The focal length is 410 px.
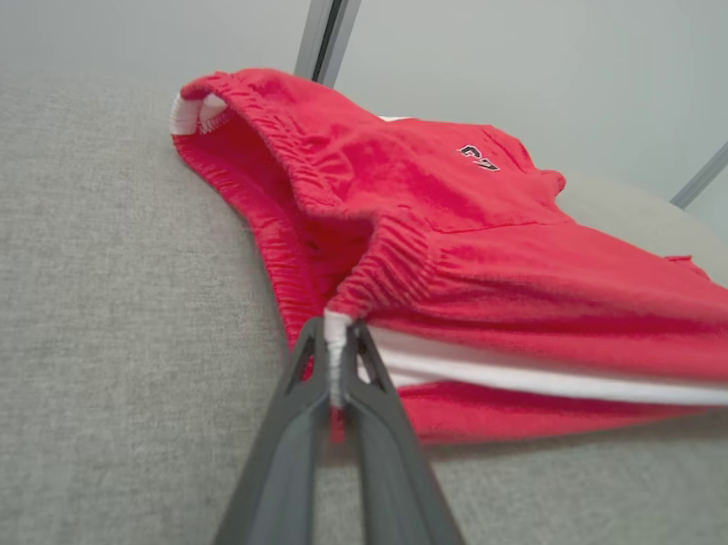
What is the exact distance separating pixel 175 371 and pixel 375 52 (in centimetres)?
65.4

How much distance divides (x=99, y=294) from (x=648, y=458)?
0.748 feet

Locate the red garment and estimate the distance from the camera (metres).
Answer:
(478, 256), 0.131 metres

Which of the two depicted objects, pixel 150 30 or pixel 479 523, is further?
pixel 150 30

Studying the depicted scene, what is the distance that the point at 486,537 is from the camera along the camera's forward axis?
0.407 feet

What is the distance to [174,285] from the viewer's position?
0.484ft

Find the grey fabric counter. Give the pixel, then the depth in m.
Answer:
[17, 314], 0.119 m

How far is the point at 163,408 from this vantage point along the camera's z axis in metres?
0.12

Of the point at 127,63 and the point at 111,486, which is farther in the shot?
the point at 127,63

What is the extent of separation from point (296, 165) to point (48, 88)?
0.18 m

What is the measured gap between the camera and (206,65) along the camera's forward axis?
0.59m

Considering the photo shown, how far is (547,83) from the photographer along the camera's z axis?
777 mm

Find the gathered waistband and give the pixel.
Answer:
[394, 261]

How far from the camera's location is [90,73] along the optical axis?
26.4cm

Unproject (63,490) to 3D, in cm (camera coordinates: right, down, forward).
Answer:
(-7.4, 5.4, 9.2)

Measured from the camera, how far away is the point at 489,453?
14.6 centimetres

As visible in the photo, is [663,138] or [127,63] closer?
[127,63]

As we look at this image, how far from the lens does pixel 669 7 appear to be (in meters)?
0.73

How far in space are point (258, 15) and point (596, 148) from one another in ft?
2.45

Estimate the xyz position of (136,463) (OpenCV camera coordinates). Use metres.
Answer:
(-0.061, 0.051, 0.102)
